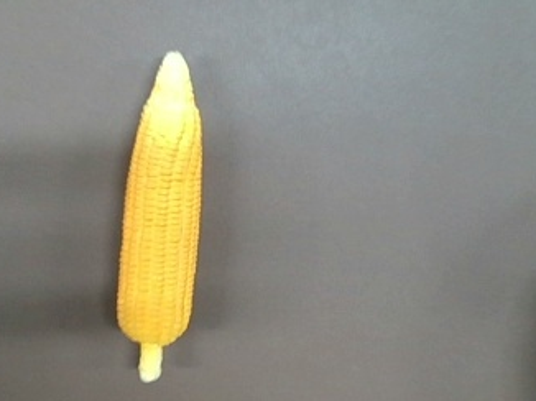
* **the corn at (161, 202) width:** 4.6 cm
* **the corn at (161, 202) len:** 21.0 cm
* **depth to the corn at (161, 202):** 38.0 cm
